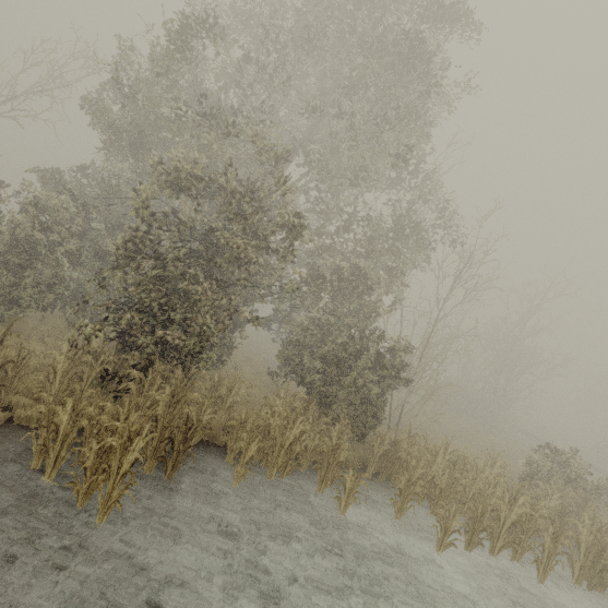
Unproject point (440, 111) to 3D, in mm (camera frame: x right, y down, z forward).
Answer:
(6983, -9890, 18106)

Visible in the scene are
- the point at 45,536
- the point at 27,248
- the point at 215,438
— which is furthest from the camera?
the point at 27,248

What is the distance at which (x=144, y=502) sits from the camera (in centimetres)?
600

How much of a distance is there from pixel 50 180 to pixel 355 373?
45.4ft

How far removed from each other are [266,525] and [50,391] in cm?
548

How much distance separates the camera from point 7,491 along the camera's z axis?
5055 mm

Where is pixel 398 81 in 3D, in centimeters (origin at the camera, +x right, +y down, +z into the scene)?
(290, -685, 1076)

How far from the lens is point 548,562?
27.7ft

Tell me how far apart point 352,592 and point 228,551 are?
7.11 feet

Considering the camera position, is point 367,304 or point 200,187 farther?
point 367,304

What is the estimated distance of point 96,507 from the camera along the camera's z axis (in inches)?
215

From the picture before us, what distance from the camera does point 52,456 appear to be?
18.2 ft

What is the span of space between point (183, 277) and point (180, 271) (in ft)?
2.33

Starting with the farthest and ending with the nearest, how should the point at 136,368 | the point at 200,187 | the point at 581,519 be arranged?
the point at 581,519 > the point at 200,187 > the point at 136,368

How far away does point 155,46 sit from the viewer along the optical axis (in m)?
9.63

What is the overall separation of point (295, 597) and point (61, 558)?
3.32 metres

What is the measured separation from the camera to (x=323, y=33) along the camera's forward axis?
11140 mm

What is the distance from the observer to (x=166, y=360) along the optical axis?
8.89 meters

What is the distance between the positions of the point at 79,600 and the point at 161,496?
2.33m

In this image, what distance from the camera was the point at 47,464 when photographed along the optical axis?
17.7 ft

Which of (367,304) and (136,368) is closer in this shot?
(136,368)

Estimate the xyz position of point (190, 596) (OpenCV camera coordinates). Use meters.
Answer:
(-1.51, 3.87, 4.63)

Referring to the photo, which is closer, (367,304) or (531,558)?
(531,558)
